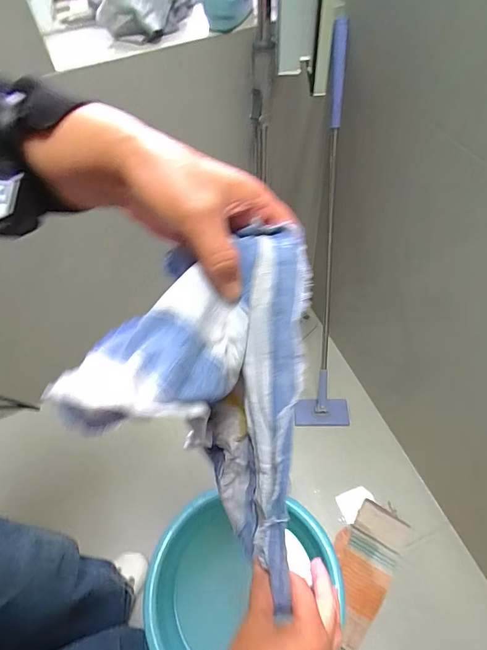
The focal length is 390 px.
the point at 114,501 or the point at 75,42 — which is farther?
the point at 114,501

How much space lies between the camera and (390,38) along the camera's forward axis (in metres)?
0.767

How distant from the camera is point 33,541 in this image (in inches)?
21.51

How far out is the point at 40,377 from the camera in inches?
18.80

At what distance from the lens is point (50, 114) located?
0.232 metres

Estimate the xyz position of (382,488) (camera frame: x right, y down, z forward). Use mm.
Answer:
(364, 429, 1020)

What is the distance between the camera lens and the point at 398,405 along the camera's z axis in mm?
1095

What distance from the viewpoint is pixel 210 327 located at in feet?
0.846

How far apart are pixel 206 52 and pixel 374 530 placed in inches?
43.15

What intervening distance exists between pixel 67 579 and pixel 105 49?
0.869m

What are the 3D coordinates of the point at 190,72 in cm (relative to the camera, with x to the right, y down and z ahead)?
(-9.2, -44.0, 67.9)

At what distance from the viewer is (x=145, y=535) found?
1152 mm

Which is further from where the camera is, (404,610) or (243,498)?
(404,610)

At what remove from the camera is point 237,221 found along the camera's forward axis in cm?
26.8

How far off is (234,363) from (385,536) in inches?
36.28

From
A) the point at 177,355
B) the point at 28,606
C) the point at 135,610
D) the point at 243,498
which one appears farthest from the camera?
the point at 135,610

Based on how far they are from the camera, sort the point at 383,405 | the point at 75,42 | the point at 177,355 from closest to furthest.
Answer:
1. the point at 177,355
2. the point at 75,42
3. the point at 383,405

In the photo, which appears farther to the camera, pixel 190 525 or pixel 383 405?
pixel 383 405

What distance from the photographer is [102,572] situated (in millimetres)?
769

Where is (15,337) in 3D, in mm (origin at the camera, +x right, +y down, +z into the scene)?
(-262, 15, 446)

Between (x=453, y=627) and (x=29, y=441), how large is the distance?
122.1 cm

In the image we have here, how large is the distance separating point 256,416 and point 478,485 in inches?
35.97

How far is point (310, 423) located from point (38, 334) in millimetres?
853
